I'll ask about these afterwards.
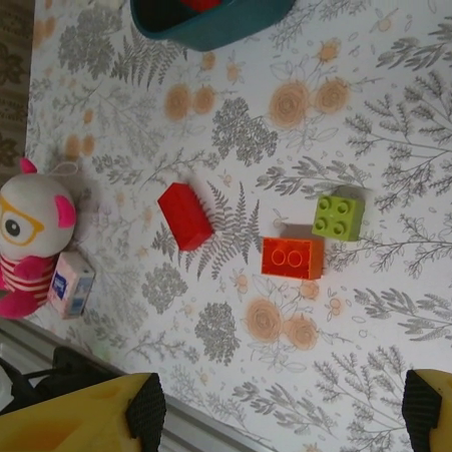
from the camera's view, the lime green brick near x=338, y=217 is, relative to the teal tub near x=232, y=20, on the right.
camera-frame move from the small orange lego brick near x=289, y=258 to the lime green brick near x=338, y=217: 37mm to the right, 31mm up and 22mm back
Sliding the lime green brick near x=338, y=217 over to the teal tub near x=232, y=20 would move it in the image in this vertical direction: up.
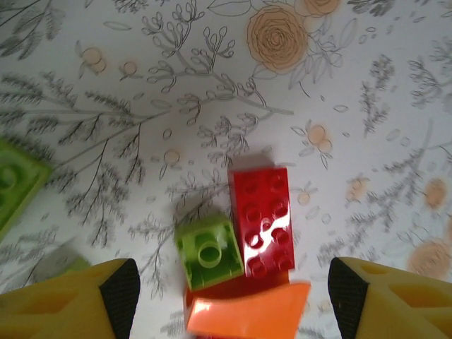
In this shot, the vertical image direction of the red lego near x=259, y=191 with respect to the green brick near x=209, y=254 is up.
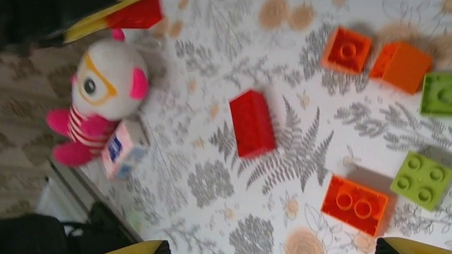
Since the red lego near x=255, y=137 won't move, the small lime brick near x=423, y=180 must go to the left in the image to meet it.
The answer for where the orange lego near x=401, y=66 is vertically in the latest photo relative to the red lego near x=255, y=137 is up.
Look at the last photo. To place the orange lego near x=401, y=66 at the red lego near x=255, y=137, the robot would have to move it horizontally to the left in the image.
